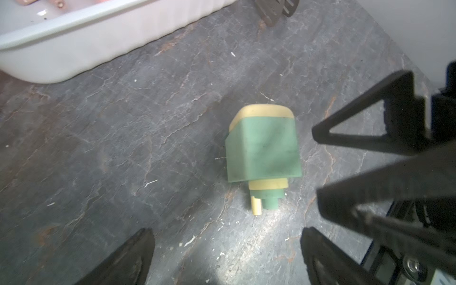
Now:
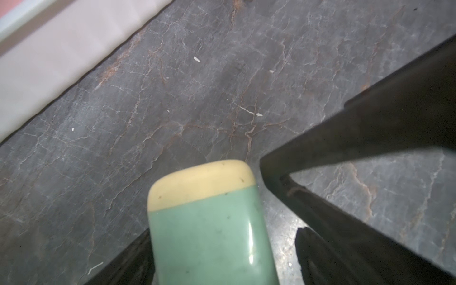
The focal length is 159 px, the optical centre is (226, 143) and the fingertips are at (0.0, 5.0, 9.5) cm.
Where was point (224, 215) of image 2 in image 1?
[282, 126]
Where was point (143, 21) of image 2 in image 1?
[200, 17]
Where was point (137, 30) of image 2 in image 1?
[193, 21]
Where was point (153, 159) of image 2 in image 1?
[199, 114]
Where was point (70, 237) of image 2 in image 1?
[131, 158]
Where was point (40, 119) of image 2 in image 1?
[107, 66]
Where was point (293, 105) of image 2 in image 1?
[292, 99]
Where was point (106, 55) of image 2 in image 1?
[169, 33]
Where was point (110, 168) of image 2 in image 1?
[166, 115]
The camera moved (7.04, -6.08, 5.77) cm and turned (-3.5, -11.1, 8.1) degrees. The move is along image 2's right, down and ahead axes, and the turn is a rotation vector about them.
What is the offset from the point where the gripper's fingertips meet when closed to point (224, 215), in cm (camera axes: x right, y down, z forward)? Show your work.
Same point in image 1: (282, 126)
Lens distortion: small
Without the rotation = (282, 126) rotated by (3.5, 11.1, -8.1) degrees = (316, 103)
Parallax in y = 103 − 215 = -112 px
Pixels from centre = 103 − 143 = -40 px
Depth = (focal length × move down − pixels from centre × move ahead) ÷ parallax = (159 × (-6.08) − (-40) × 5.77) ÷ (-112) = (-966.72 − (-230.8)) ÷ (-112) = -735.92 ÷ (-112) = 6.6 cm
Right of the camera ≈ -0.1 cm
Down from the camera ≈ 2.8 cm
Offset = (right, down, depth) − fingertips = (-0.1, 2.8, 6.6) − (0.0, 5.0, 9.5) = (-0.1, -2.2, -2.9) cm
Would closing now pinch that exact spot? no
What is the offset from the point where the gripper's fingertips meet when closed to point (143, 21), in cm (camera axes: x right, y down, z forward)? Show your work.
Same point in image 1: (200, 17)
Lens distortion: small
Without the rotation = (200, 17) rotated by (3.5, 11.1, -8.1) degrees = (212, 7)
Parallax in x = 212 − 143 = 69 px
Pixels from centre = 212 − 226 = -14 px
Depth = (focal length × move right − pixels from centre × move ahead) ÷ parallax = (159 × 7.04 − (-14) × 5.77) ÷ 69 = (1119.36 − (-80.78)) ÷ 69 = 1200.14 ÷ 69 = 17.4 cm
Right of the camera ≈ -9.0 cm
Down from the camera ≈ -12.6 cm
Offset = (right, down, depth) − fingertips = (-9.0, -12.6, 17.4) − (0.0, 5.0, 9.5) = (-9.0, -17.6, 7.9) cm
Would closing now pinch that exact spot? no
